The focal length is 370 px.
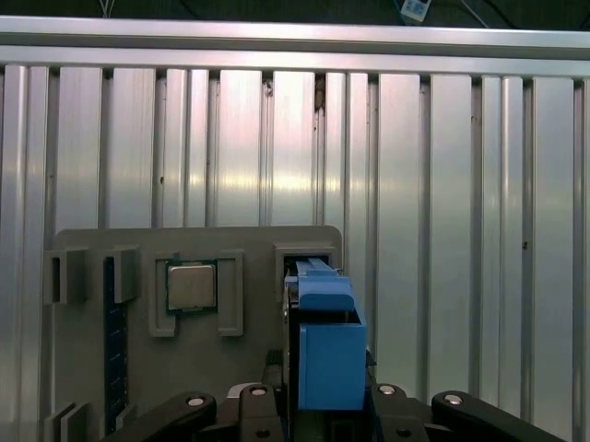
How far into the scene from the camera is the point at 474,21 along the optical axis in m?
1.137

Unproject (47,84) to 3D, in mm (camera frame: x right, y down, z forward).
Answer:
(-185, -106, 272)

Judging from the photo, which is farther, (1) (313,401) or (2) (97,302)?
(2) (97,302)

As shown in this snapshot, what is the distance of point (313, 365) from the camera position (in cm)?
11.4

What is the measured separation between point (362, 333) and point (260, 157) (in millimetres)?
188

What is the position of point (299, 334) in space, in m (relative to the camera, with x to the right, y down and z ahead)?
(0.002, 0.037, 0.123)

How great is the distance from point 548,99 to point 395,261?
174 millimetres

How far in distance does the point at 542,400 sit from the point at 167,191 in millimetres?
323

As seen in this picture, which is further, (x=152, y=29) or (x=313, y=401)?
(x=152, y=29)

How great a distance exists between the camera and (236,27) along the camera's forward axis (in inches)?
10.79

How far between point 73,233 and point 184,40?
0.165 metres

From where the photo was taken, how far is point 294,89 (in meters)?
0.275

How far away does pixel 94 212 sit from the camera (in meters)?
0.270

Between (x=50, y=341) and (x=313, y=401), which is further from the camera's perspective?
(x=50, y=341)

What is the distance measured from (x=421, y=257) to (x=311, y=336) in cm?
18.6

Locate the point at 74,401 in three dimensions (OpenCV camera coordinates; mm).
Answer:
(-155, 126, 257)

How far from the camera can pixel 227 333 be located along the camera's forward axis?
25.2cm

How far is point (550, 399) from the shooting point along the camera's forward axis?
273 mm

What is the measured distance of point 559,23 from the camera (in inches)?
45.33

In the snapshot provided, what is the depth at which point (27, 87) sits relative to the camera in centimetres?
27.2

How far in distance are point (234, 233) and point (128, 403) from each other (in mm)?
143
